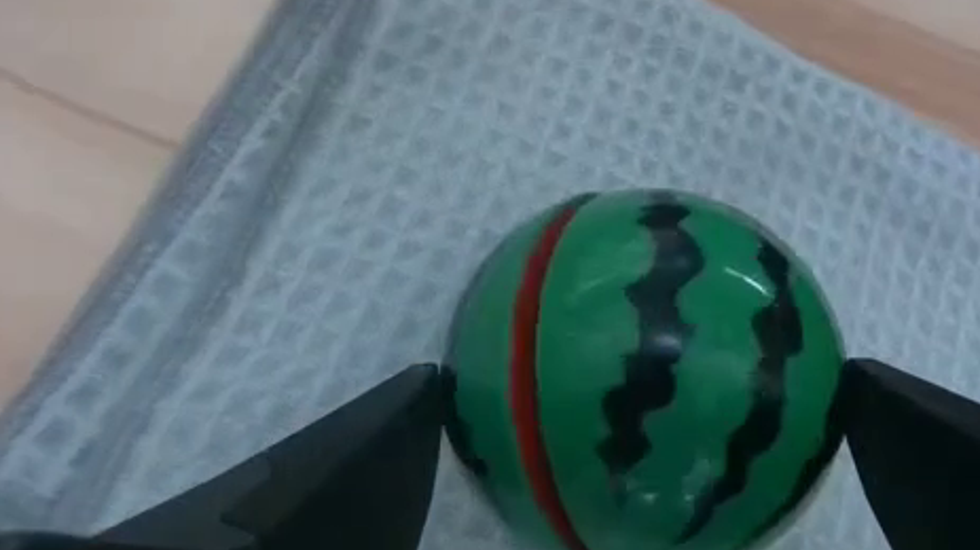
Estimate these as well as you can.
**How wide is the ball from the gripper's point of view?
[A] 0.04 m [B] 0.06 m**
B

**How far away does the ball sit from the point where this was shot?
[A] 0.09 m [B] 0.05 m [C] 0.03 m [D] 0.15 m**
A

